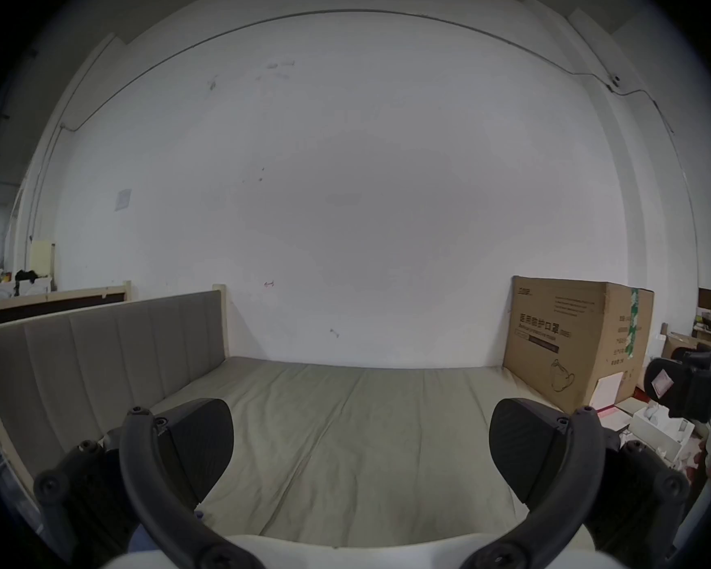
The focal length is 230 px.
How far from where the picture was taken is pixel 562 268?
3.335ft

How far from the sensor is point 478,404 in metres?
0.694

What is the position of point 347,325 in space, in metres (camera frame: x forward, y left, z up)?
(1.085, 0.037, -0.197)

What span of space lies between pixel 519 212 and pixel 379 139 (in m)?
0.854

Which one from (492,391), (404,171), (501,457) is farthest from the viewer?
(404,171)

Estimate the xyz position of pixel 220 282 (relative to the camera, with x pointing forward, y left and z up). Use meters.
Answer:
(1.096, 0.716, 0.014)

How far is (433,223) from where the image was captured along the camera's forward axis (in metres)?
1.056

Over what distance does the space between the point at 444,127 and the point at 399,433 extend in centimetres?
142.2

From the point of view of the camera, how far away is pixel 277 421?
59.1cm

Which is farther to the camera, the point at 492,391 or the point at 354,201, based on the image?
the point at 354,201

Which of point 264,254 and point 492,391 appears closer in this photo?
point 492,391

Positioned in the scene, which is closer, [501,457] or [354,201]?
[501,457]

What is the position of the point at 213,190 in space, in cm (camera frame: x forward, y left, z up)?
(107.7, 79.5, 53.0)

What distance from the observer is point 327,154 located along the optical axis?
1.054 metres

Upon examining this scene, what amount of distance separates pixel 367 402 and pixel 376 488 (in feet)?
1.273

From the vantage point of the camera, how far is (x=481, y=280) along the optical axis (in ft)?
3.482

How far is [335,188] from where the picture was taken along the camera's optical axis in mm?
1060

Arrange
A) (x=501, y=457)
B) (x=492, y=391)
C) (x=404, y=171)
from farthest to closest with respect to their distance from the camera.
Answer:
(x=404, y=171) > (x=492, y=391) > (x=501, y=457)

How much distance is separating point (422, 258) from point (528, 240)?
64.7 cm

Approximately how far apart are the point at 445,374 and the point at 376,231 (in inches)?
29.72

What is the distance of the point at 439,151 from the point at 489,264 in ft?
2.122

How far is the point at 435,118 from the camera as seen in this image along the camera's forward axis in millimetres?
1024

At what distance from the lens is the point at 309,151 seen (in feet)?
3.463
